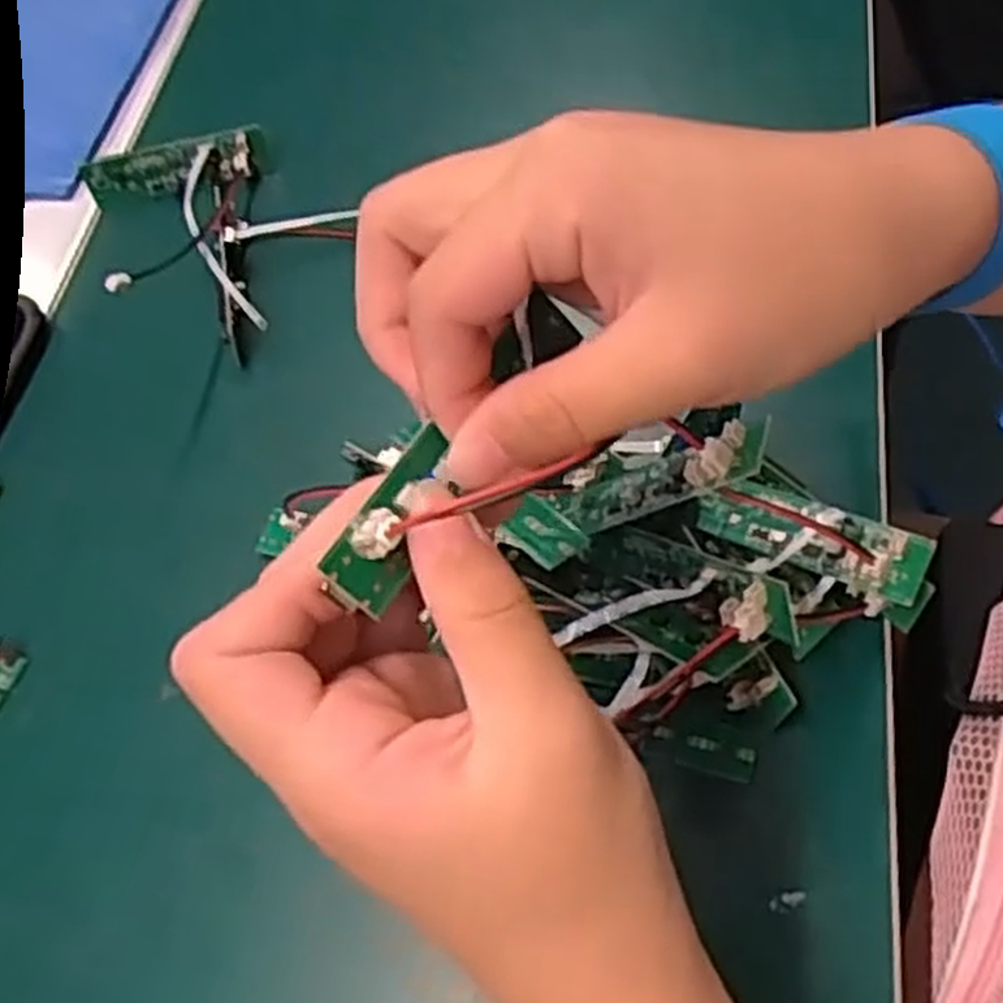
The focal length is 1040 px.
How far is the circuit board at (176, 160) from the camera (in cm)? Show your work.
Opposite edges: (82, 180), (266, 150)
Physical span ~ 8.4 cm
Apparent span = sqrt((266 - 82)**2 + (180 - 150)**2) = 186 px
Distance = focal length * physical span / apparent span = 1040 * 8.4 / 186 = 47.0 cm
